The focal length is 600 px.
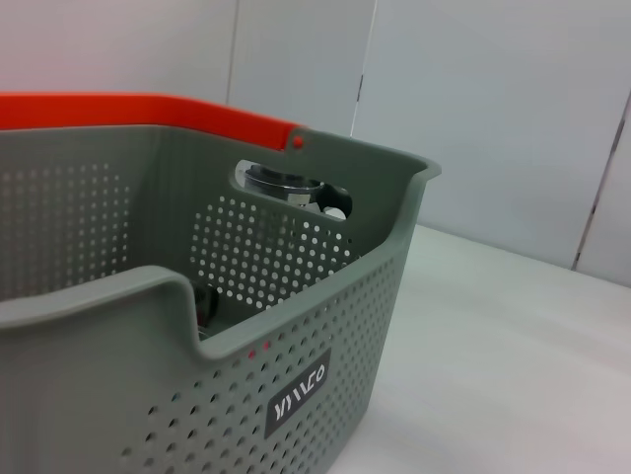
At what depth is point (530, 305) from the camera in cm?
71.3

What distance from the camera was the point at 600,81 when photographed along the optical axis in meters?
0.804

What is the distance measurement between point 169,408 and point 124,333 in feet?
0.143

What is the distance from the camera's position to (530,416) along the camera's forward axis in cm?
48.8

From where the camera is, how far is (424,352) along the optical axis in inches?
22.06

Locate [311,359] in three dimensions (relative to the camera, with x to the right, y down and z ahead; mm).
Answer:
(1, 57, 285)

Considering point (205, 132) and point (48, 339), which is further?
point (205, 132)

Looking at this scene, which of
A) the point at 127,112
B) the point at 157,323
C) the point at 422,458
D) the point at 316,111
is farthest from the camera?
the point at 316,111

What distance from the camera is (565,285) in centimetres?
79.8

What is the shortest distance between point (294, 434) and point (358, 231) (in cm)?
19.3

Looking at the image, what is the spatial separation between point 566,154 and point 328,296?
2.278ft

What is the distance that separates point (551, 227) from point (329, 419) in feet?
2.117

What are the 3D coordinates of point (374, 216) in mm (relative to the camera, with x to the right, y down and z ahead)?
(48, -18, 443)

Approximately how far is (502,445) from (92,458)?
1.142ft

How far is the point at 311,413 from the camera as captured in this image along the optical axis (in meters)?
0.307

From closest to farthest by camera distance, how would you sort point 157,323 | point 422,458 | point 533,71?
point 157,323 < point 422,458 < point 533,71

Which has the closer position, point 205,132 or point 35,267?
point 35,267

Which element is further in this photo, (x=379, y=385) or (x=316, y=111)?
(x=316, y=111)

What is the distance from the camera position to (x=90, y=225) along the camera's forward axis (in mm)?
467

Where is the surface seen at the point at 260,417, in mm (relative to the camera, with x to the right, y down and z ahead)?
(-20, 75, 257)

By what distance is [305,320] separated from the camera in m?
0.266

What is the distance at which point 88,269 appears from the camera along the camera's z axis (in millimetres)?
478

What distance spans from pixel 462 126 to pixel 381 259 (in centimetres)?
64.6
